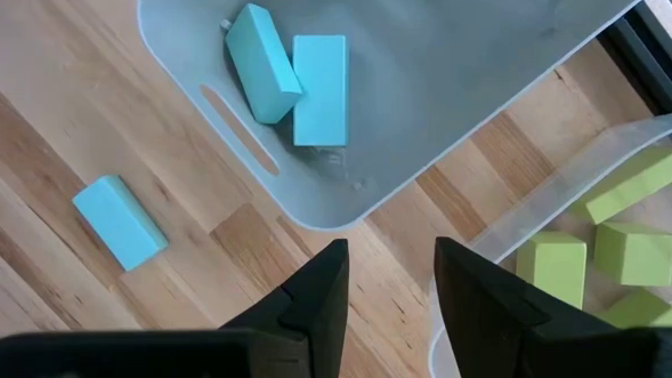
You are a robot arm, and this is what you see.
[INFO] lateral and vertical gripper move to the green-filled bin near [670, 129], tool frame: Right by 136 mm / up by 22 mm
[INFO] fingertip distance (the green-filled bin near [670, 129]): 157 mm
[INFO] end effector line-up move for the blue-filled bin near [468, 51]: Right by 56 mm / up by 55 mm
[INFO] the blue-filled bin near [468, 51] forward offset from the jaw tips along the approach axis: 149 mm
